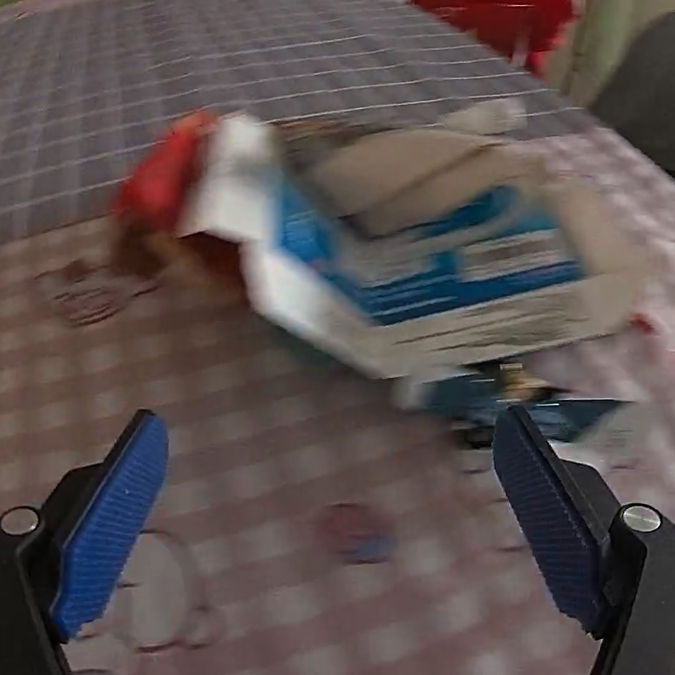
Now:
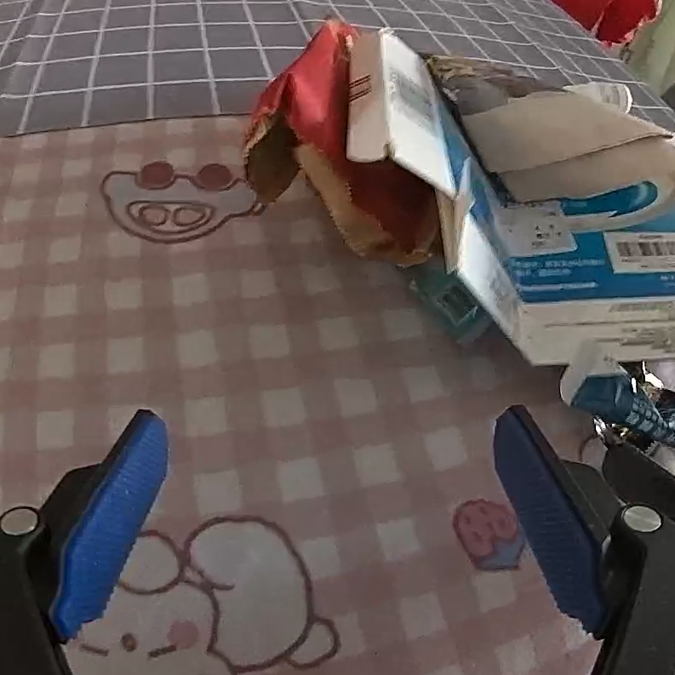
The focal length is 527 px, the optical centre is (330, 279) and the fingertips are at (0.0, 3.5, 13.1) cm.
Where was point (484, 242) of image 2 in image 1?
[313, 282]
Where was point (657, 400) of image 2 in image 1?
[520, 394]
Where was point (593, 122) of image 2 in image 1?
[418, 153]
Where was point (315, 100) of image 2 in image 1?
[158, 193]
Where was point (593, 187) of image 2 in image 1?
[442, 209]
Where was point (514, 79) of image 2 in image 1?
[344, 130]
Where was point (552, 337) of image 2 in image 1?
[403, 352]
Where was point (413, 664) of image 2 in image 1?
[289, 645]
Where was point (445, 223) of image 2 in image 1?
[254, 275]
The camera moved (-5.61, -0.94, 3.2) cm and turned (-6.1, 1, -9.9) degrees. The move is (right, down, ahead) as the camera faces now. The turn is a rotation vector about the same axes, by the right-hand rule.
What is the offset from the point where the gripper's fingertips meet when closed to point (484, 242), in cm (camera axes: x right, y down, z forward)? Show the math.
In image 1: (313, 282)
Lens distortion: small
Corrected for the turn = (313, 282) rotated by (6.1, -1, 9.9) degrees = (308, 222)
Disparity in x = 308 − 484 = -176 px
Pixels from centre = 308 − 330 = -22 px
Depth = (focal length × move right − pixels from centre × move ahead) / disparity = (527 × (-5.61) − (-22) × 3.2) / (-176) = (-2956.47 − (-70.4)) / (-176) = -2886.07 / (-176) = 16.4 cm
Right of the camera = (x − centre x) × depth / focal length = (484 − 330) × 16.4 / 527 = 4.8 cm
Down from the camera = (y − centre y) × depth / focal length = (242 − 279) × 16.4 / 527 = -1.2 cm
From the fingertips = (right, down, depth) − fingertips = (4.8, -1.2, 16.4) − (0.0, 3.5, 13.1) = (4.8, -4.7, 3.3) cm
If I closed now, would that point be between the fingertips? no
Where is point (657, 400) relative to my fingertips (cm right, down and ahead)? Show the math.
In image 1: (520, 394)
Lens distortion: too large to triangulate
Estimated depth ≈ 16.8 cm
Right of the camera ≈ 12.4 cm
Down from the camera ≈ 4.6 cm
From the fingertips = (right, down, depth) − fingertips = (12.4, 4.6, 16.8) − (0.0, 3.5, 13.1) = (12.4, 1.1, 3.7) cm
If I closed now, would that point be between the fingertips? no
